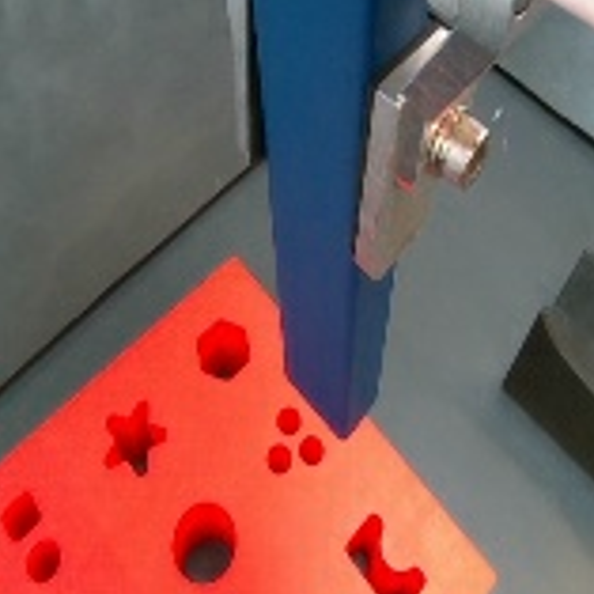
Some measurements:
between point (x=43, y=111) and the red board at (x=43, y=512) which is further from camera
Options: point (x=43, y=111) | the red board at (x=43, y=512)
point (x=43, y=111)
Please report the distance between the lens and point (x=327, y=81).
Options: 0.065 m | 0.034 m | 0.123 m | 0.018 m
0.123 m
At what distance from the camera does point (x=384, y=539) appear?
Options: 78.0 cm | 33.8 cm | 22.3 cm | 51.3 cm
33.8 cm
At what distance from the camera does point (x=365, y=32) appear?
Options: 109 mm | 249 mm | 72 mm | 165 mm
109 mm
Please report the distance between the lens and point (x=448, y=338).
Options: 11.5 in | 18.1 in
18.1 in
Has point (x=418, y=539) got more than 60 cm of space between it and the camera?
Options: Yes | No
No
